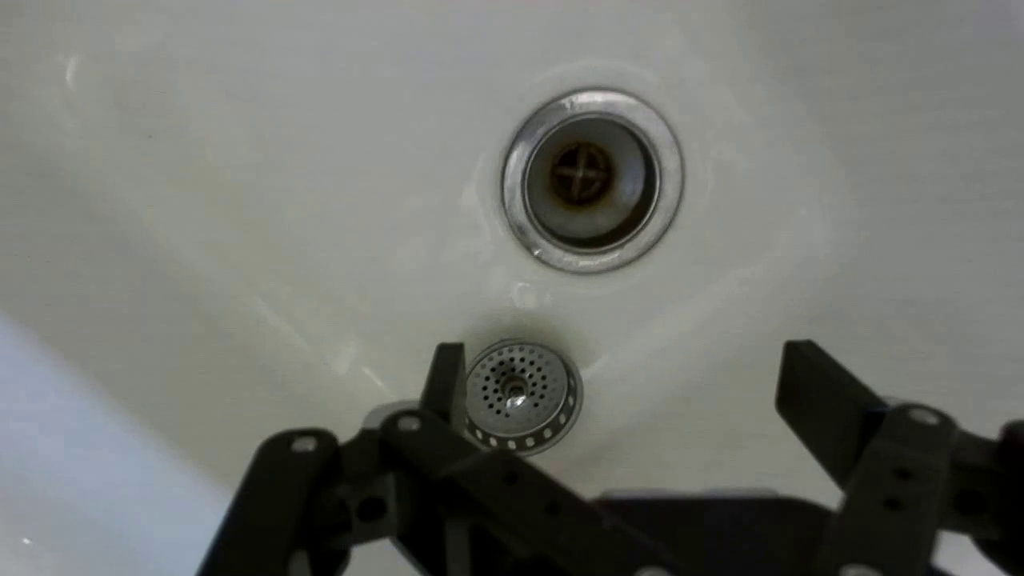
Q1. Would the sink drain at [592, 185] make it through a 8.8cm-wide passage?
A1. nope

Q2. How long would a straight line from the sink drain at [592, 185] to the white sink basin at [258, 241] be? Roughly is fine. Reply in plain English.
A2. Best guess: 21cm.

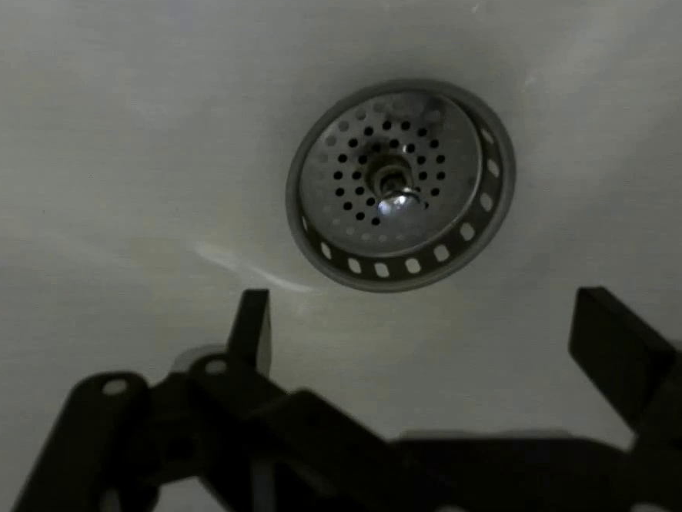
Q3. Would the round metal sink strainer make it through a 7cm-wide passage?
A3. nope

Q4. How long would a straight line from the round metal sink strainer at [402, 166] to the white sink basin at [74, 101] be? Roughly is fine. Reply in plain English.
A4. Best guess: 13cm.

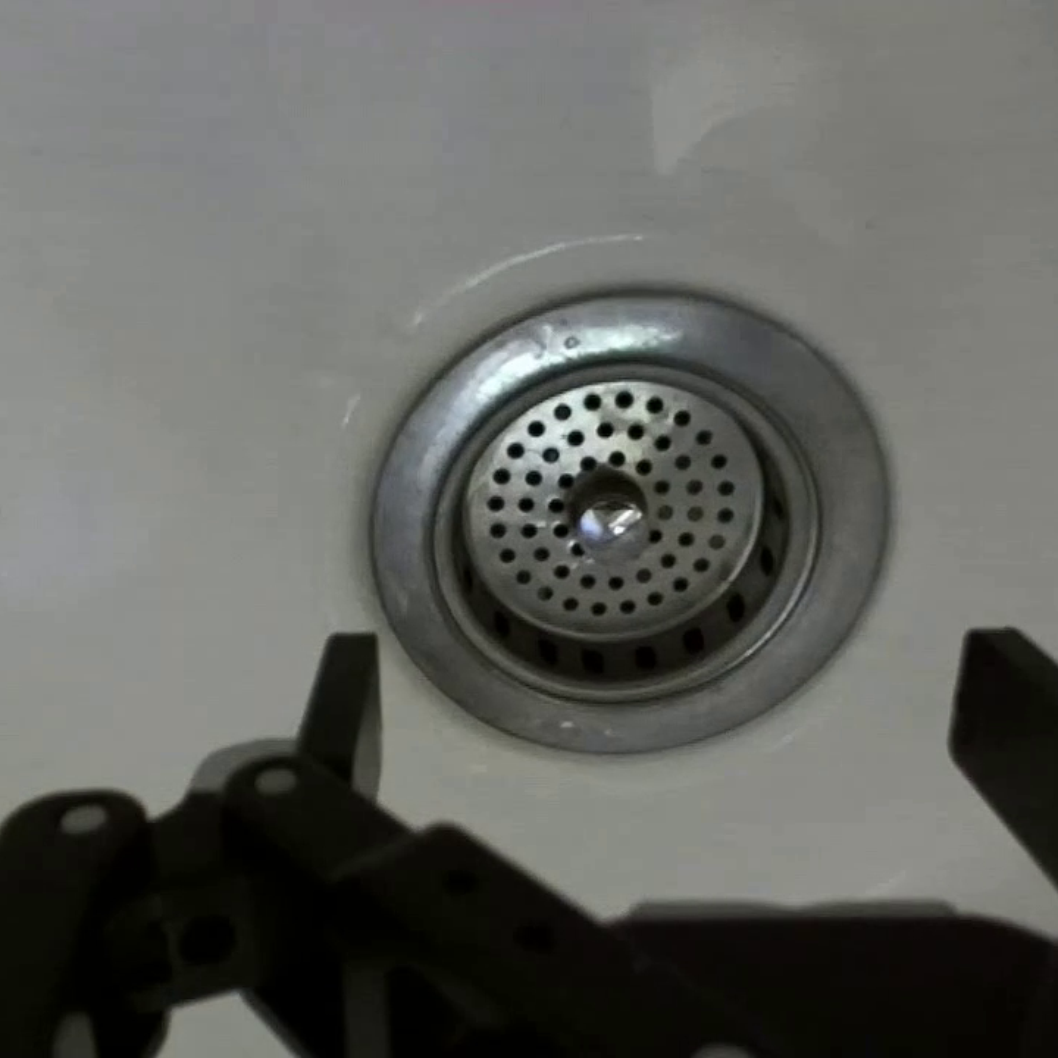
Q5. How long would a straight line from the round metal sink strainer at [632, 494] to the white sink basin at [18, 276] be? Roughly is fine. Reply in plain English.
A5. Best guess: 13cm.

